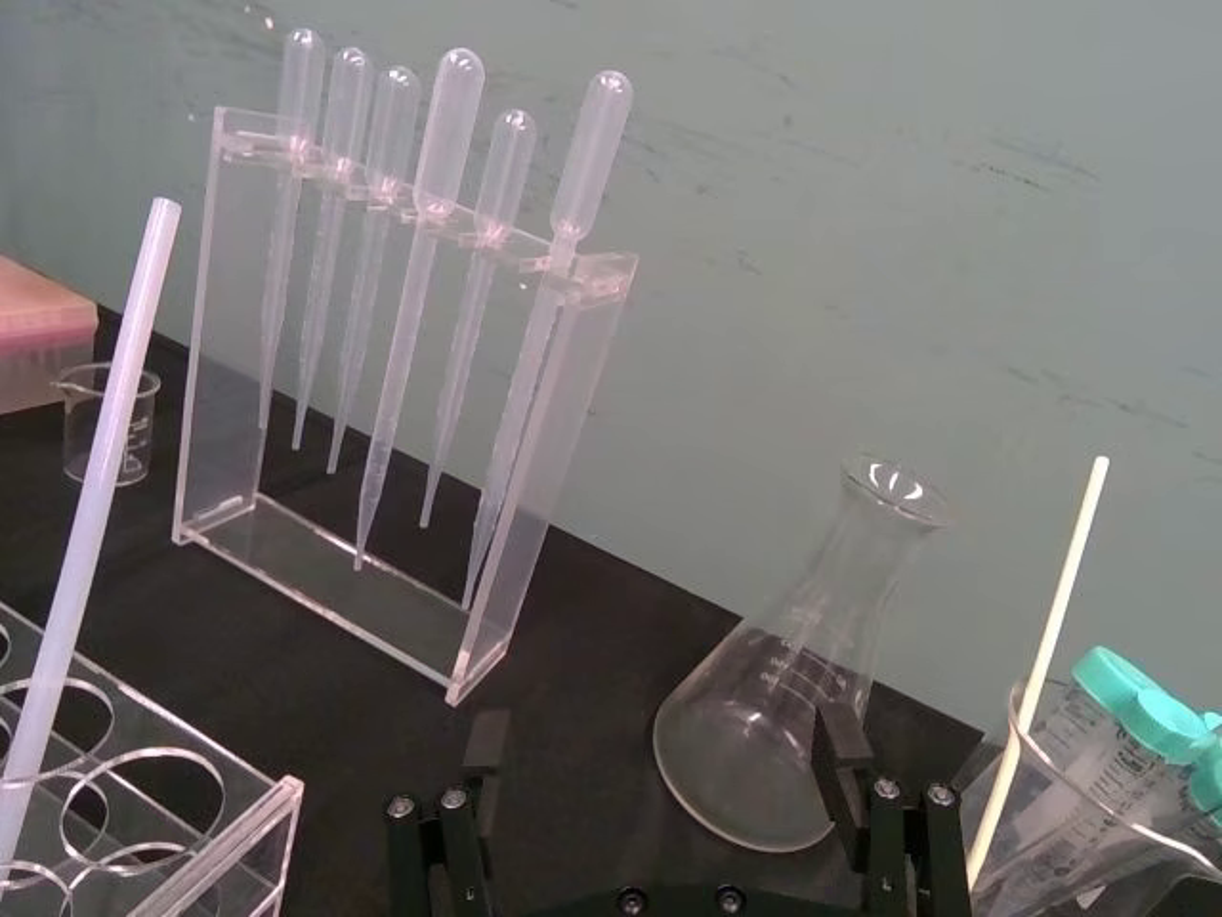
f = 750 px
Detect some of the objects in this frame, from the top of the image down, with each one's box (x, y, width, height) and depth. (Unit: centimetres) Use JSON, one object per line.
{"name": "plastic transfer pipette", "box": [260, 29, 67, 401], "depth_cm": 26.3}
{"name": "plastic transfer pipette", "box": [292, 48, 80, 401], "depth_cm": 26.3}
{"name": "plastic transfer pipette", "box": [353, 50, 132, 519], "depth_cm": 23.7}
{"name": "plastic transfer pipette", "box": [327, 67, 93, 407], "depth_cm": 25.6}
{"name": "plastic transfer pipette", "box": [464, 71, 168, 537], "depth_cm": 23.1}
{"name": "plastic transfer pipette", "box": [420, 109, 117, 418], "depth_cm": 23.6}
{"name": "clear acrylic pipette stand", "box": [174, 109, 462, 596], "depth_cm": 35.4}
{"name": "pink pipette tip box", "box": [0, 256, 97, 159], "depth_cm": 37.9}
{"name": "small glass beaker", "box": [55, 363, 105, 124], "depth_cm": 35.0}
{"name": "glass erlenmeyer flask", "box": [653, 457, 294, 395], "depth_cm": 29.2}
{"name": "small glass beaker", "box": [957, 682, 265, 235], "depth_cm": 26.2}

